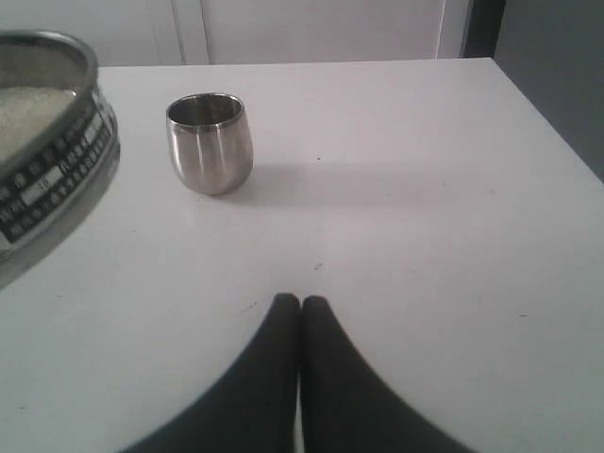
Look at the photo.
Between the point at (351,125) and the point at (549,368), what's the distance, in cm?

Just about 33.7 cm.

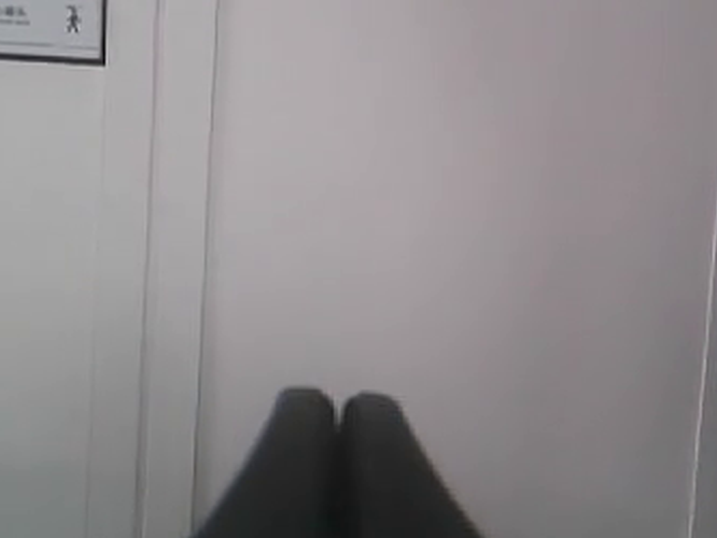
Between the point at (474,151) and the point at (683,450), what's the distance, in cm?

Just about 39.9 cm.

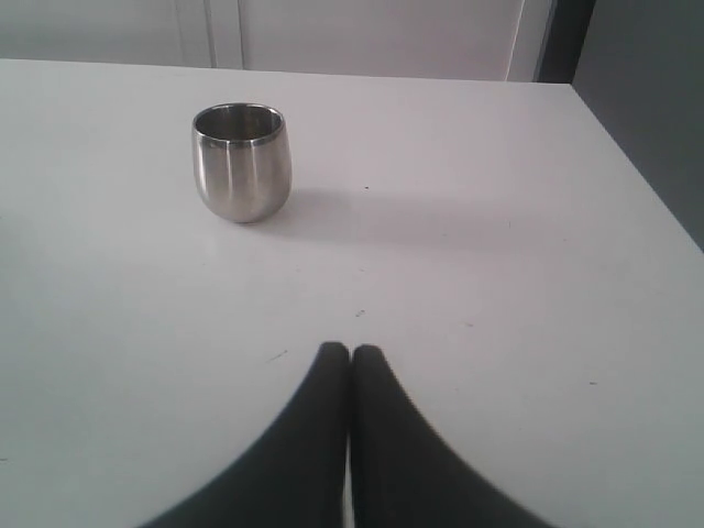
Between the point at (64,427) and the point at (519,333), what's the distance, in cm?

Just about 26.8 cm.

